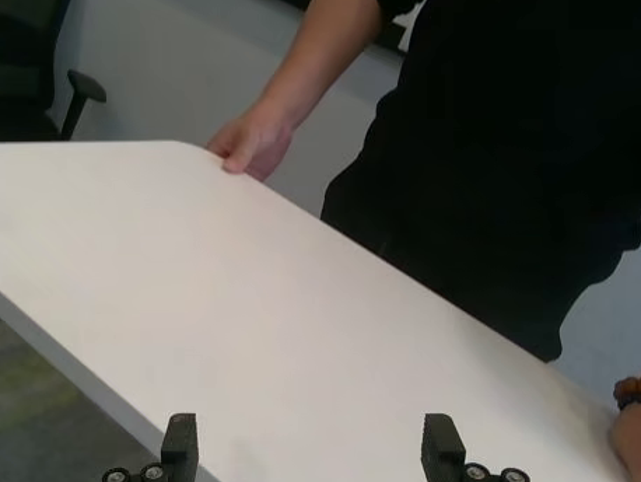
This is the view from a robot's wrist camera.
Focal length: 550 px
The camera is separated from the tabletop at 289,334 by 38.8 cm.
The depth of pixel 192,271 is 40.4 cm.
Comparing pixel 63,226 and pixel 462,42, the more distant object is pixel 462,42.
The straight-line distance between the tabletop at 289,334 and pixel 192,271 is 8.6 cm.
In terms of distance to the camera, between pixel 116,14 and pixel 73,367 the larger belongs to pixel 116,14.
